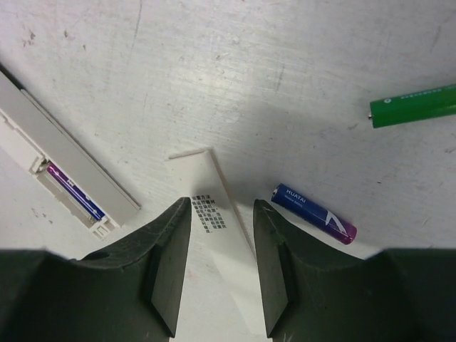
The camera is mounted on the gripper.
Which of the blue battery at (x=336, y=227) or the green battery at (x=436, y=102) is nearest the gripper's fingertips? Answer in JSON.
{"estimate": "blue battery"}
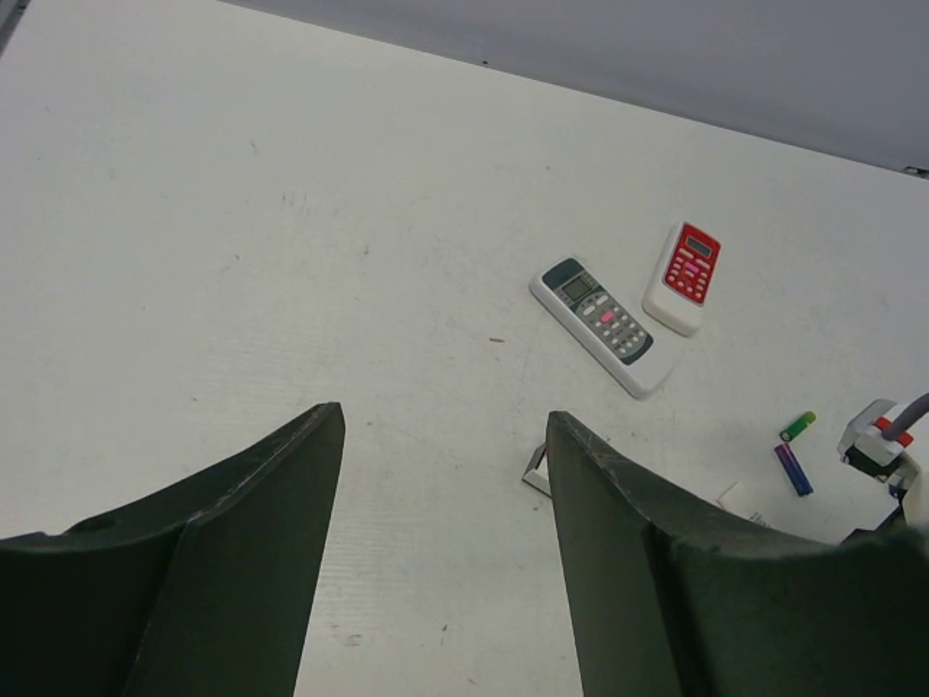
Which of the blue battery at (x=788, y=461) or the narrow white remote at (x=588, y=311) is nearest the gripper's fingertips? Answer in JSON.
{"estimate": "narrow white remote"}
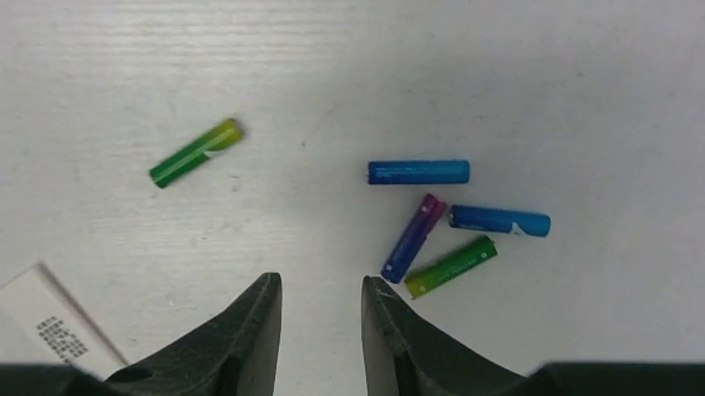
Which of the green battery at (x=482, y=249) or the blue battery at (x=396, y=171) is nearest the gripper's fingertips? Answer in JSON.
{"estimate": "blue battery"}
